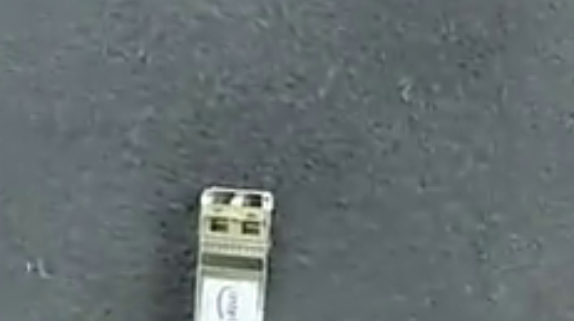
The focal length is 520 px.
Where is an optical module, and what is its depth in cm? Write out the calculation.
Position in the image: (232, 314)
Opposite edges: (195, 315), (265, 320)
Size in pixels = sqrt((265 - 195)^2 + (320 - 315)^2) = 70 px
True size ≈ 1.4 cm
Depth = focal length * true size / size in pixels = 520 * 1.4 / 70 = 10.4 cm
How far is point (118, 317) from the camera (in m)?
0.103
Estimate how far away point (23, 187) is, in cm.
10.4
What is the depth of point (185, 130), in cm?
10.6
